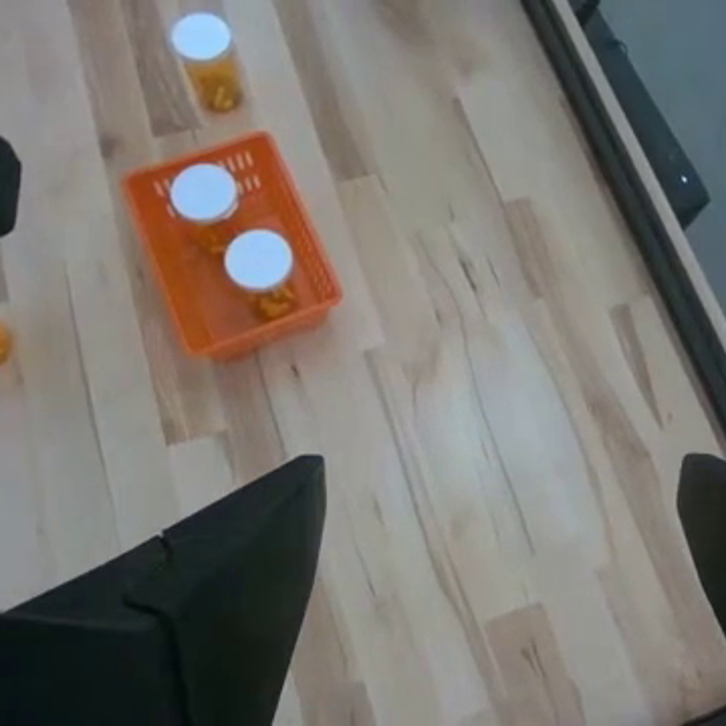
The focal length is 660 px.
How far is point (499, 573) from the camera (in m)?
0.461
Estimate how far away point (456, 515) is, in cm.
47.1
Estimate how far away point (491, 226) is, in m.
0.546
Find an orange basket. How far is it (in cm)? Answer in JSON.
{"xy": [208, 309], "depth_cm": 50.2}
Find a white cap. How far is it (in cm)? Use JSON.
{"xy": [259, 255], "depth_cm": 44.5}
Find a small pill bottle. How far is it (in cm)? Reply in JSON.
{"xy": [200, 33], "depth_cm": 50.2}
